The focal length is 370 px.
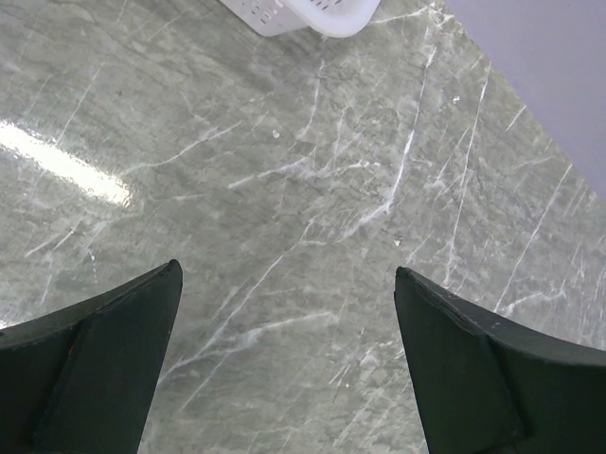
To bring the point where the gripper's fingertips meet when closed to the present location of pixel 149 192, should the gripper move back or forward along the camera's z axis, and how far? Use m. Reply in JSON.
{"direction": "forward", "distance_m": 0.132}

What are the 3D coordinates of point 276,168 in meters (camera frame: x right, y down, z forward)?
(-0.023, -0.054, 0.333)

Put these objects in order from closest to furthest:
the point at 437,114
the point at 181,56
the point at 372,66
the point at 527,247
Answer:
the point at 181,56 < the point at 372,66 < the point at 437,114 < the point at 527,247

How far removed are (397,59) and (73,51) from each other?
1.016ft

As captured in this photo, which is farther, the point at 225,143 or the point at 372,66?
the point at 372,66

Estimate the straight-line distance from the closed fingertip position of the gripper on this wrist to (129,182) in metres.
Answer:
0.183

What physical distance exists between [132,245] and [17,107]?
0.116 meters

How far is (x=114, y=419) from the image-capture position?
0.321 feet

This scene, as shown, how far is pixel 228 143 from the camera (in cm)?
31.2

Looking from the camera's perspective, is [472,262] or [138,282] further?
[472,262]

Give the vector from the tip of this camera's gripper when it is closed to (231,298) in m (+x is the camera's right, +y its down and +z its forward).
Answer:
(-0.053, 0.041, 0.164)

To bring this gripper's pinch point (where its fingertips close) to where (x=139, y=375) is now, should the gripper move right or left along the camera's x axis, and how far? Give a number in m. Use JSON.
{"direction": "left", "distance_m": 0.044}

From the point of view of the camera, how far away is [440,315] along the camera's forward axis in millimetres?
99

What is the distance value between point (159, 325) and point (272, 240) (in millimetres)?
206

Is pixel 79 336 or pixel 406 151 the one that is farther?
pixel 406 151

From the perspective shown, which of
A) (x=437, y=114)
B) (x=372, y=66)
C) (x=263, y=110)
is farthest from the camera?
(x=437, y=114)

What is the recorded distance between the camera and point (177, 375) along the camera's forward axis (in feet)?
0.958

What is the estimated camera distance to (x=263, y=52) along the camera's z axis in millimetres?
327

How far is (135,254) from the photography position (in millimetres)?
277

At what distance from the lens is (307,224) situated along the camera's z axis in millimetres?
350

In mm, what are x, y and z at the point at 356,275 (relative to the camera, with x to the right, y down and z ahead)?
(56, 47, 378)

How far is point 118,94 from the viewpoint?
271 millimetres

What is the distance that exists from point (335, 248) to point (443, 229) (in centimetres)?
15.7

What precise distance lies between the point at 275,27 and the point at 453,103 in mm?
257

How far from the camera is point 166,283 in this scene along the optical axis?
0.134m

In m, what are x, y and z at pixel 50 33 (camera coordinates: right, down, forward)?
(-0.171, -0.134, 0.250)

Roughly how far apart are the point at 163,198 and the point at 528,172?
50.2 centimetres
